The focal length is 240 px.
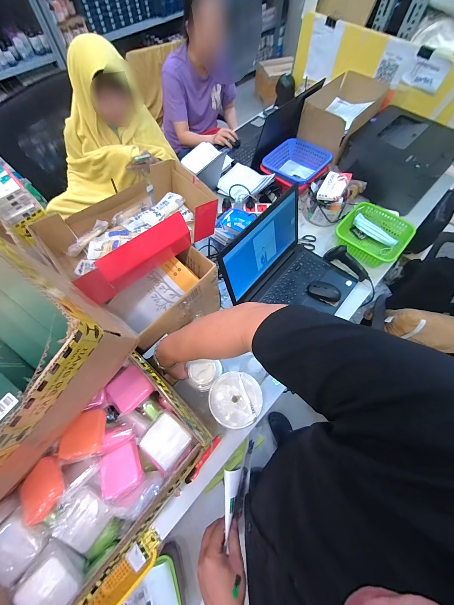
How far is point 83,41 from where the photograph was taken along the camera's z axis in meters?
0.782

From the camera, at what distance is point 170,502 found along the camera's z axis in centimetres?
58.8

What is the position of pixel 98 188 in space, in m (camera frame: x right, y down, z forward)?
(-0.583, -0.518, 1.110)

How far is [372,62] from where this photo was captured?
1028mm

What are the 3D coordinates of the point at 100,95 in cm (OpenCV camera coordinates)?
(-44.5, -72.6, 85.4)

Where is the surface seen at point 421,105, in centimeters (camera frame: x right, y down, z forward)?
(79.3, -80.6, 99.6)

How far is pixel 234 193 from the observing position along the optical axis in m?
1.020

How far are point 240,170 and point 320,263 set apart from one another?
0.548 meters

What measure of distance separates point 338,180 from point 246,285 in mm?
535

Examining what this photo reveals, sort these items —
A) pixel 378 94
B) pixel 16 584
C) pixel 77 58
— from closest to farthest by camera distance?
pixel 16 584 → pixel 77 58 → pixel 378 94

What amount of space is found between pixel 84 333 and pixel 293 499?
0.297m

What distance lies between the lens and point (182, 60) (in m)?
1.138

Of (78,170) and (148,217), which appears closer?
(148,217)

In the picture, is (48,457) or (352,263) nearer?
(48,457)

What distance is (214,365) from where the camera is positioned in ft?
1.881

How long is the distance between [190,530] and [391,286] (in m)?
1.752

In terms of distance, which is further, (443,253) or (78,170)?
(443,253)

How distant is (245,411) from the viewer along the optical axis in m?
0.505

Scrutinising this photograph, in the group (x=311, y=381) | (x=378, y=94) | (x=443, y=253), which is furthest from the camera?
(x=443, y=253)

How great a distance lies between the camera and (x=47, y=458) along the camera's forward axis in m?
0.346

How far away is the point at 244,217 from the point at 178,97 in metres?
0.841

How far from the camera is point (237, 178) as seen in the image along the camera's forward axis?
1071 mm

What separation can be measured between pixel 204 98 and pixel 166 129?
289mm
